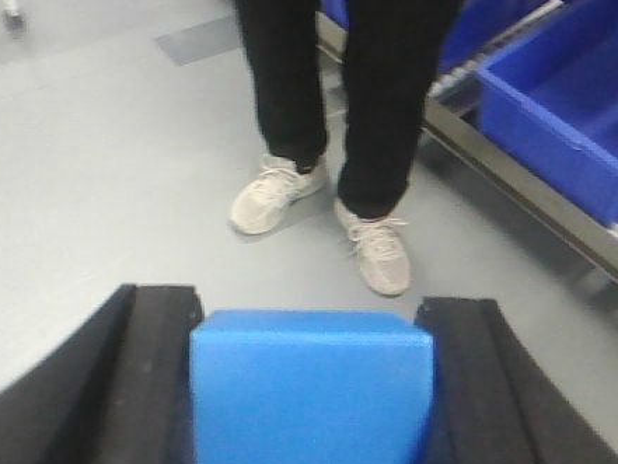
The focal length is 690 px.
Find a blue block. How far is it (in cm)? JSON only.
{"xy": [311, 400], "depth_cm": 9.7}
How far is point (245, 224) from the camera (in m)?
1.402
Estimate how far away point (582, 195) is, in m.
1.246
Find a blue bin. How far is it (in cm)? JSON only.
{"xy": [604, 98], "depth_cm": 142.2}
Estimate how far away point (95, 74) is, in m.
1.645
